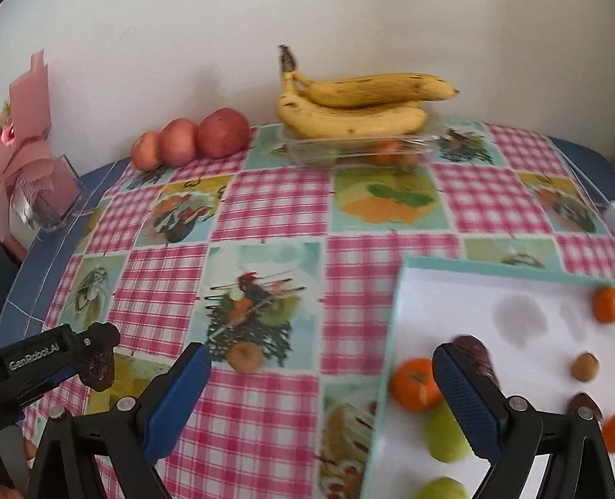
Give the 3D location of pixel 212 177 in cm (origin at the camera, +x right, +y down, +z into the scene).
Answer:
(-13.0, -9.9, 35.6)

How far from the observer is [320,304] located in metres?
0.219

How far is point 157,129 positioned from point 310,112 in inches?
13.76

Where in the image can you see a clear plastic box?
[357, 149]

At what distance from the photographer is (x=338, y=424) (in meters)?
0.161

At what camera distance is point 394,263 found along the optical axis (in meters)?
0.226

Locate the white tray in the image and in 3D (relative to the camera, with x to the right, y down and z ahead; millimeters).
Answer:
(525, 276), at (178, 19, 175)

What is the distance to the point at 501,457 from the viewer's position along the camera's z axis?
3.9 centimetres

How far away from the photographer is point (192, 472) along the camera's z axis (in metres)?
0.147

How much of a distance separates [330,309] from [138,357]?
0.187 metres

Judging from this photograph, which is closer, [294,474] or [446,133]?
[294,474]

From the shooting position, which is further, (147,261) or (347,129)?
(147,261)

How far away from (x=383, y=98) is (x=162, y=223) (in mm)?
300

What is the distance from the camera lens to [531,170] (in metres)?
0.278

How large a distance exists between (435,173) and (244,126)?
0.263 meters

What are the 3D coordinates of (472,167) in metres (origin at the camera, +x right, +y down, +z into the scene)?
(0.205, -0.107, 0.294)

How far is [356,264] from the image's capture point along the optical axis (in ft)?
0.765

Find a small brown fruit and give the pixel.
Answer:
[586,366]

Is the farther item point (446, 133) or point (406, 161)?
point (446, 133)

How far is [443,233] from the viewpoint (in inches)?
9.09
